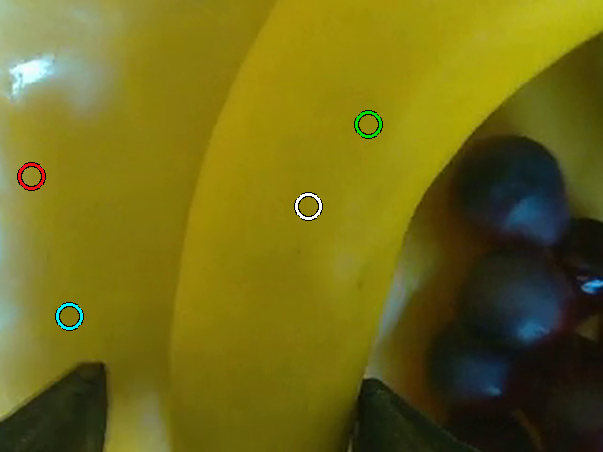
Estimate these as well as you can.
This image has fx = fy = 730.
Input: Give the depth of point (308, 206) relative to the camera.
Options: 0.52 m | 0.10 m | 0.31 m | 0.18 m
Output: 0.10 m
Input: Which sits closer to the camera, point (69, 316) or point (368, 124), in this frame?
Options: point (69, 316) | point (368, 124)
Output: point (368, 124)
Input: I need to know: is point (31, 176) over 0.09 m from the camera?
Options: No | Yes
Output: Yes
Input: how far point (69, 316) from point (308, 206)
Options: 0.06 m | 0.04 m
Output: 0.06 m
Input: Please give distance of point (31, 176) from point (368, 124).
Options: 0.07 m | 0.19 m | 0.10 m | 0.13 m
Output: 0.07 m
